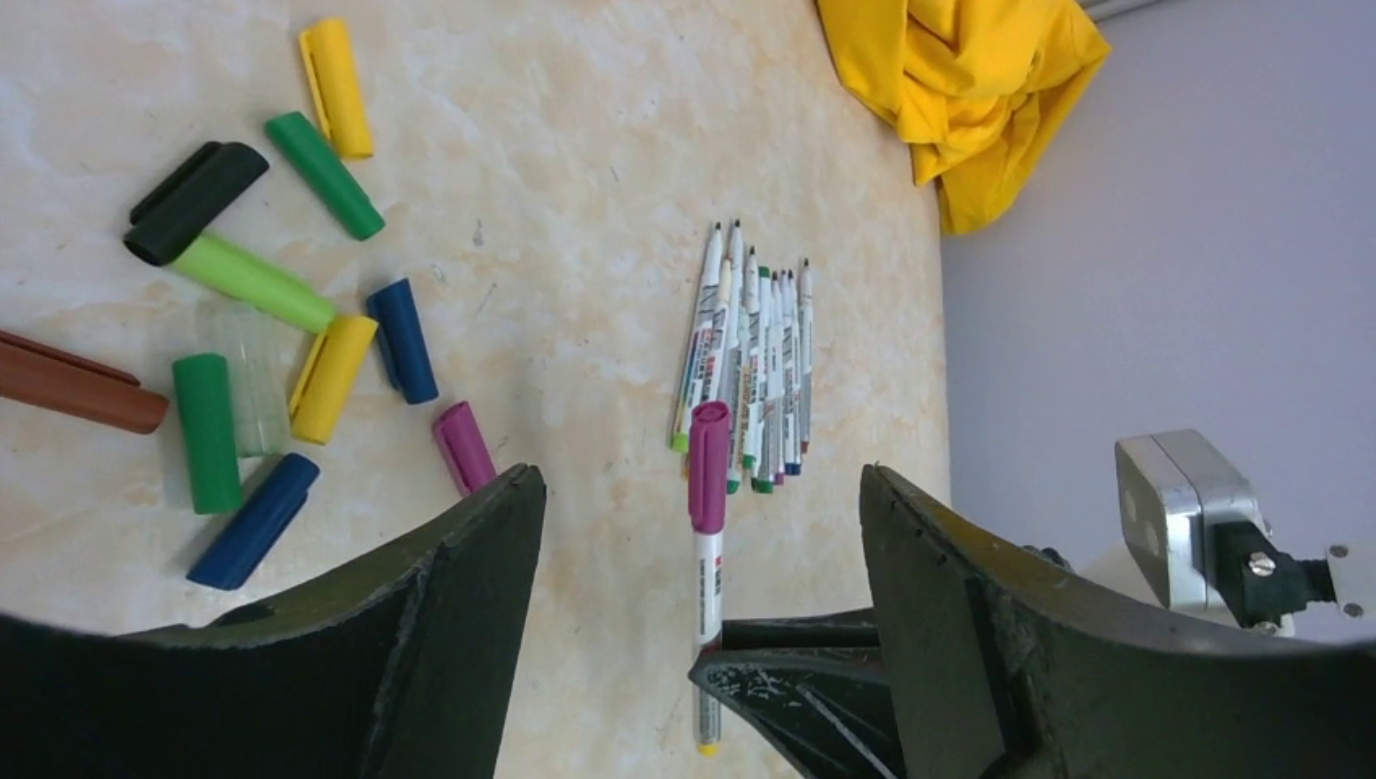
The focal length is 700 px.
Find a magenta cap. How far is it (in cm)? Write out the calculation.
Position in the image: (709, 434)
Edges: (704, 532), (711, 403)
Apparent span = √((711 - 704)² + (532 - 403)²) = 129 px
Actual span ≈ 4.2 cm
Distance = focal length × actual span / apparent span = 700 × 4.2 / 129 = 22.8 cm
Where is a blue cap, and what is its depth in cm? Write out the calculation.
Position in the image: (388, 301)
Edges: (385, 287), (418, 403)
Apparent span = √((418 - 385)² + (403 - 287)²) = 121 px
Actual span ≈ 4.0 cm
Distance = focal length × actual span / apparent span = 700 × 4.0 / 121 = 23.1 cm
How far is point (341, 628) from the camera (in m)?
0.07
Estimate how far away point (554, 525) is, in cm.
29.4
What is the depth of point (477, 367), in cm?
26.7
